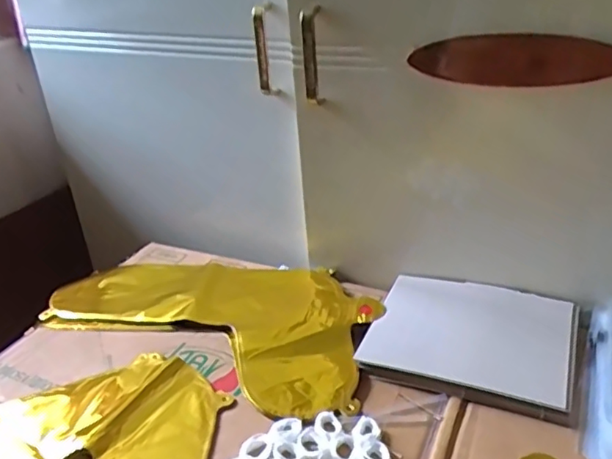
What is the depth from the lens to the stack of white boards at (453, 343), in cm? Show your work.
Opposite edges: (357, 347), (569, 398)
Real span across the line of sight ≈ 22.2 cm
Span in pixels = √((569 − 357)² + (398 − 347)²) = 218 px
Focal length ≈ 590 px
Distance = focal length × real span ÷ span in pixels = 590 × 22.2 ÷ 218 = 60.1 cm
